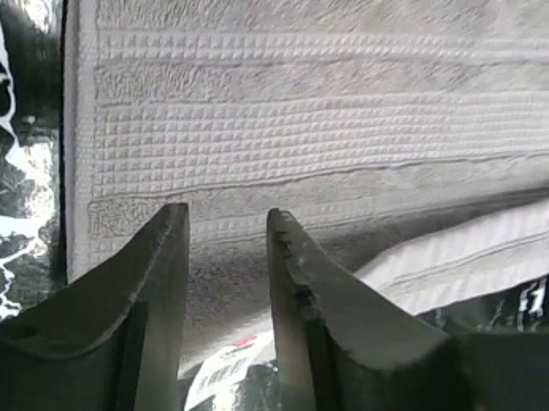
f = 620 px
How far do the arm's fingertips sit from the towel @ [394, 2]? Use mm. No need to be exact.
Around 123 mm.
